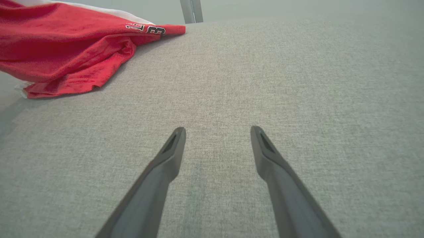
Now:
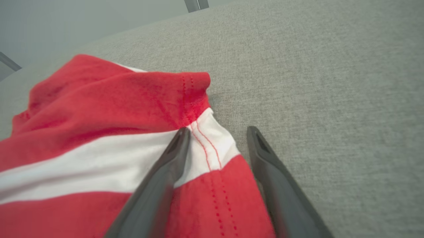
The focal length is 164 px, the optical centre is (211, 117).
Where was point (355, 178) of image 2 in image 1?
[269, 106]
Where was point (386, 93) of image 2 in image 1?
[294, 74]
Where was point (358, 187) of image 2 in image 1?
[269, 109]
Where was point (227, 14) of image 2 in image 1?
[215, 28]
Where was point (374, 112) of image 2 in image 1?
[286, 82]
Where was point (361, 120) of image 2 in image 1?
[278, 84]
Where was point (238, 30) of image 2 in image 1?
[221, 38]
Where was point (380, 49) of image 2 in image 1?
[300, 55]
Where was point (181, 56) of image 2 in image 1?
[181, 48]
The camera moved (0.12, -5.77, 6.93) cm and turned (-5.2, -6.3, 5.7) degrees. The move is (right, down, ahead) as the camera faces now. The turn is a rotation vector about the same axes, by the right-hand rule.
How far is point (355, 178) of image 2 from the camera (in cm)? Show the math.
Same point in image 1: (269, 106)
Lens distortion: too large to triangulate
Estimated depth ≈ 7.3 cm
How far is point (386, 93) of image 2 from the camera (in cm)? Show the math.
Same point in image 1: (294, 74)
Lens distortion: too large to triangulate
Estimated depth ≈ 9.1 cm
